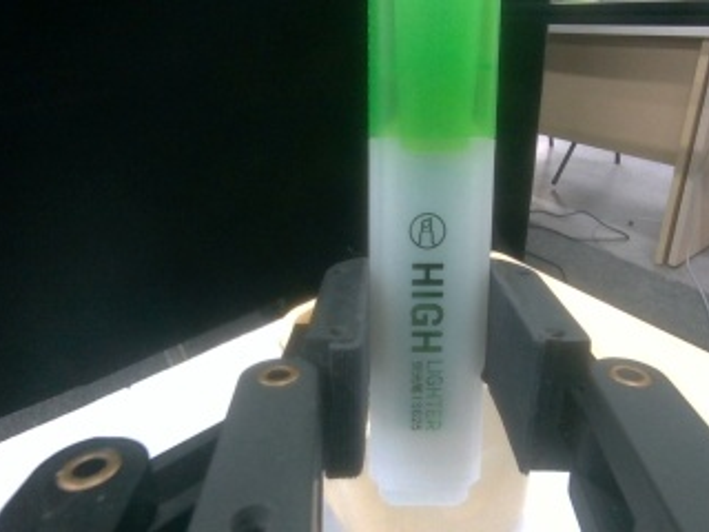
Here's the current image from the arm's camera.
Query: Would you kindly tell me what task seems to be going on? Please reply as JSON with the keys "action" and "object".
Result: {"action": "gripping", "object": "highlighter"}
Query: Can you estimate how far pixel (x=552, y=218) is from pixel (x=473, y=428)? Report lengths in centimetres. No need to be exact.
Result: 204
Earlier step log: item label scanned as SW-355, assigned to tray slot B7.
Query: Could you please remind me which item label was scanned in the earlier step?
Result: The item label scanned earlier was SW-355.
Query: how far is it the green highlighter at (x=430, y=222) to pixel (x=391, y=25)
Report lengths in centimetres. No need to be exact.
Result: 4
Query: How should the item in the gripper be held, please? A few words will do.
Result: Gently but firmly, without squeezing hard.
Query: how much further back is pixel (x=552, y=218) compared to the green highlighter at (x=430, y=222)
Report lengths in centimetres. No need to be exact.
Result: 187
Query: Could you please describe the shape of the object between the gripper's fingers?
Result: It is a long, straight stick shape with a fairly flat front.
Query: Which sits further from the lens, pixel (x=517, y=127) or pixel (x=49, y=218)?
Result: pixel (x=517, y=127)
